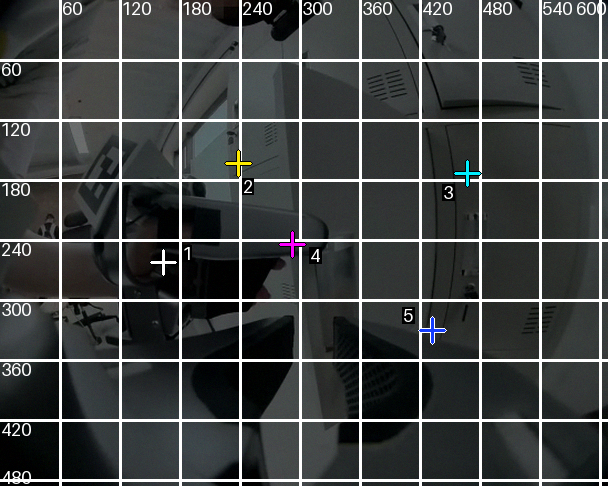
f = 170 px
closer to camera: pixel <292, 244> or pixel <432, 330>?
Pixel <292, 244>.
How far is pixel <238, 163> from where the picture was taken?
About 489 millimetres.
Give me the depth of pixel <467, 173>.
Its depth is about 174 millimetres.
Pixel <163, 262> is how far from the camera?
About 98 millimetres.
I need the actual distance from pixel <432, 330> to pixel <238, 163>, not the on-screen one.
That's roughly 678 millimetres.
